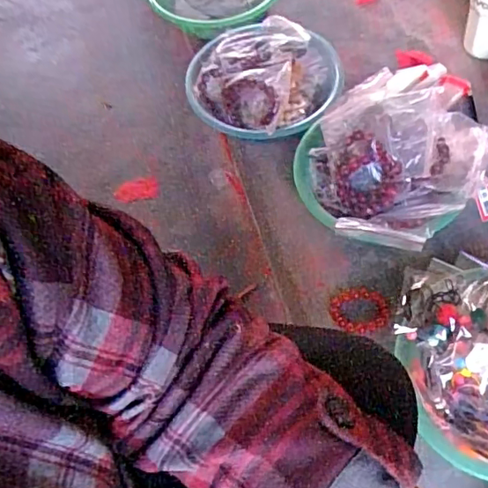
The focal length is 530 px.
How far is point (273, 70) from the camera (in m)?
0.789
